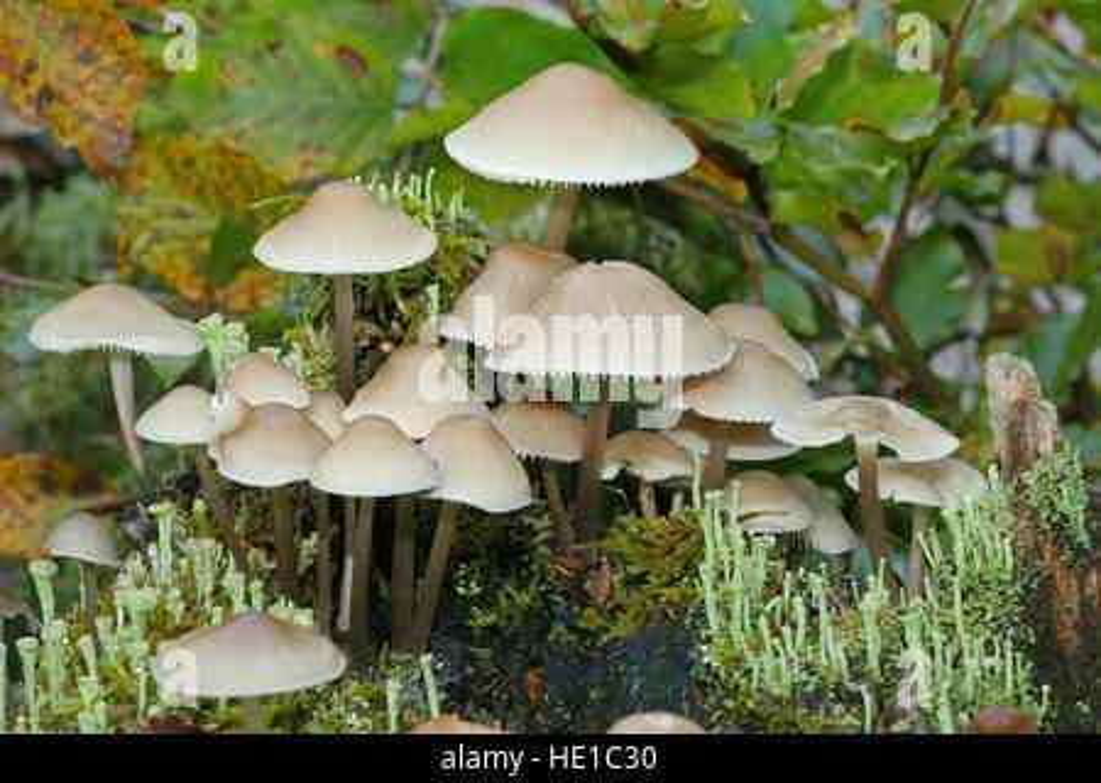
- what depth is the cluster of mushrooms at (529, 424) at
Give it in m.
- The depth is 0.355 m.
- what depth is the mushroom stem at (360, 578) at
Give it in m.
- The depth is 0.342 m.
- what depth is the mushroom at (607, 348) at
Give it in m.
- The depth is 0.322 m.
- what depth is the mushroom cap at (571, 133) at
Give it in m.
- The depth is 0.338 m.
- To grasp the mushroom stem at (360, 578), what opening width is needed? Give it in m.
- 0.003 m, roughly.
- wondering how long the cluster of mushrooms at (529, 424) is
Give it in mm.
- 161 mm, roughly.
